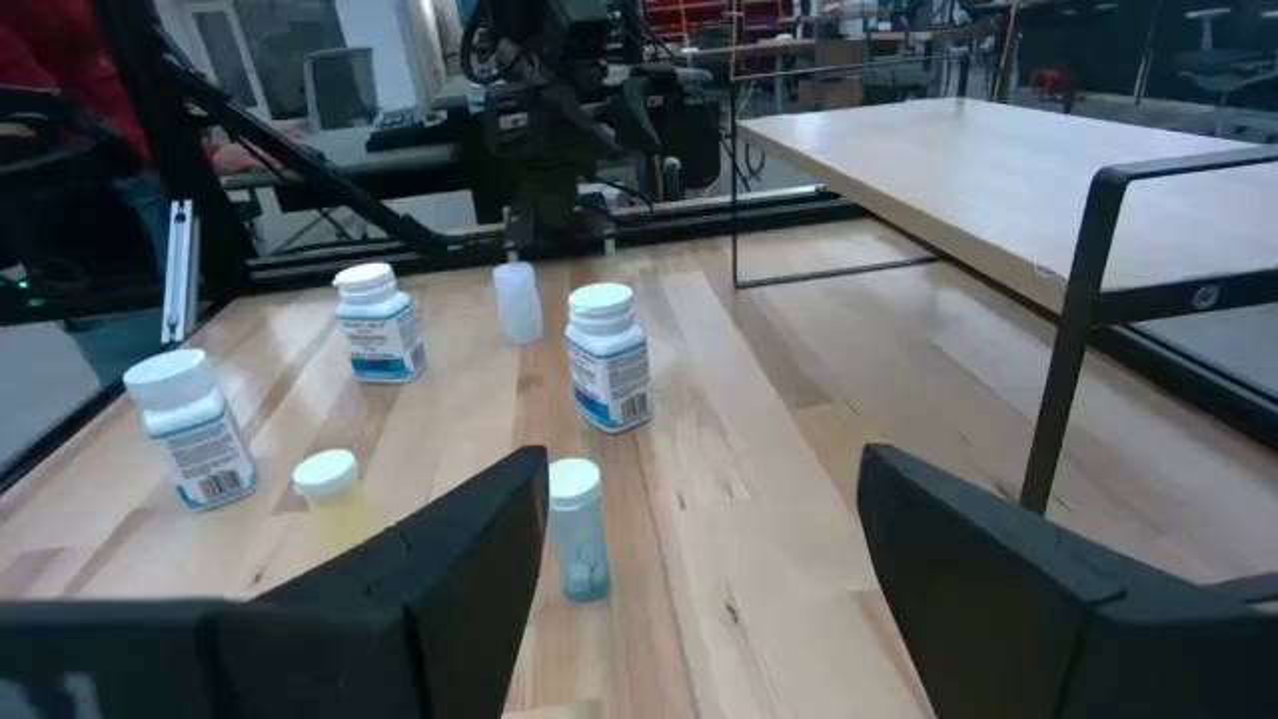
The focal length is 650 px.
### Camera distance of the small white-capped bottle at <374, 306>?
roughly 468 mm

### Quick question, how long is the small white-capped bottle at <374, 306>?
roughly 91 mm

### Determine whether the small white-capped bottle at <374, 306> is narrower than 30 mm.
no

